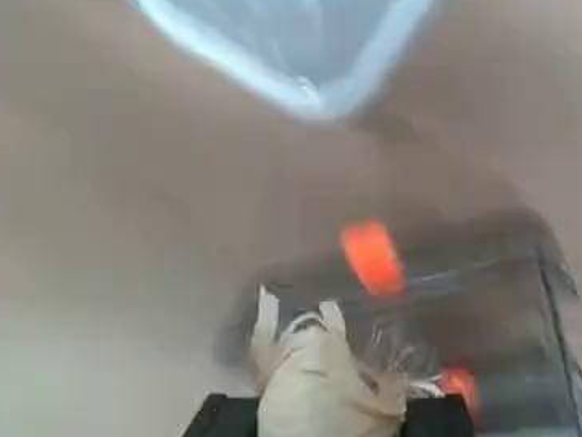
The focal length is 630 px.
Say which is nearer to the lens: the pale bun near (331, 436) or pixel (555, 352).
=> The pale bun near (331, 436) is in front.
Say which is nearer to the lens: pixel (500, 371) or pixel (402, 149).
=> Pixel (402, 149) is in front.
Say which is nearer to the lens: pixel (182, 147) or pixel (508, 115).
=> Pixel (508, 115) is in front.
